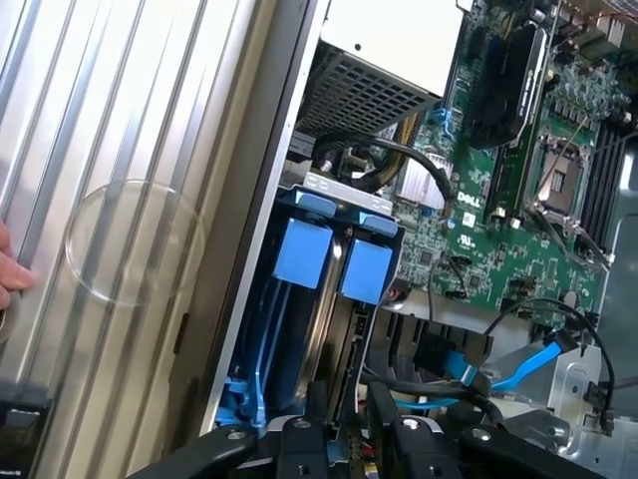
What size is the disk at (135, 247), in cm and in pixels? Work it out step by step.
Physical span ≈ 9.3 cm
Edge pixels: (126, 181), (143, 303)
Span in pixels = √((143 − 126)² + (303 − 181)²) = 123 px
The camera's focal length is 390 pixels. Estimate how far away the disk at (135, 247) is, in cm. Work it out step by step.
Distance = focal length × physical span / span in pixels = 390 × 9.3 / 123 = 29.5 cm
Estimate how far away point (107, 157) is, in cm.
29.0
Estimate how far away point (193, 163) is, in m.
0.311
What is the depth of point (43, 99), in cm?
27.5
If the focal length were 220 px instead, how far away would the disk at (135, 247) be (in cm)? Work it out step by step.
Distance = focal length × physical span / span in pixels = 220 × 9.3 / 123 = 16.6 cm
